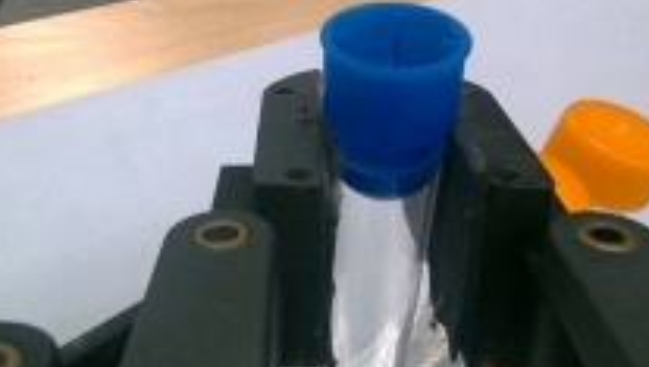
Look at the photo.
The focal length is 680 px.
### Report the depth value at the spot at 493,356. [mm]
Roughly 88 mm

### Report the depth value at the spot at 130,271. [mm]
Roughly 242 mm

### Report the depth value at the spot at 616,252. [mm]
Roughly 72 mm

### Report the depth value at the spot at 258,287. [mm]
Roughly 65 mm

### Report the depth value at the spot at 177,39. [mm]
Roughly 385 mm

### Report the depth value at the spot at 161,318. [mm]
Roughly 61 mm

